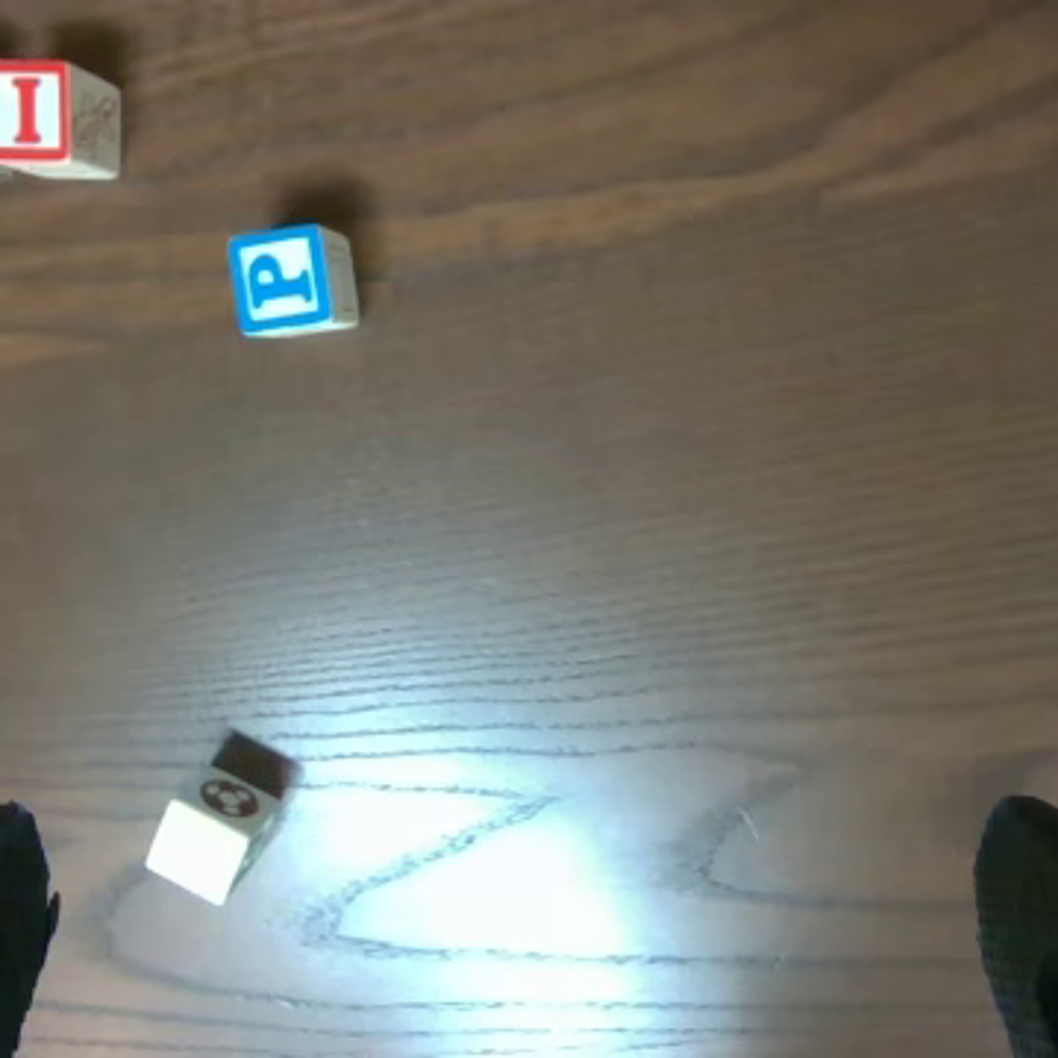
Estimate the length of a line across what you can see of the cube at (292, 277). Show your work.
True size: about 3.1 cm
Edges: (285, 227), (301, 332)
Size in pixels = sqrt((301 - 285)^2 + (332 - 227)^2) = 106 px
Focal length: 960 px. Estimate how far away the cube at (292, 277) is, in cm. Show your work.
Distance = focal length * true size / size in pixels = 960 * 3.1 / 106 = 28.1 cm
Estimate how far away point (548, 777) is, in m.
0.333
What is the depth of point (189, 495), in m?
0.338
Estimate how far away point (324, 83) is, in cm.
30.7
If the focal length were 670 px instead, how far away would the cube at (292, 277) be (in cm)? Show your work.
Distance = focal length * true size / size in pixels = 670 * 3.1 / 106 = 19.6 cm
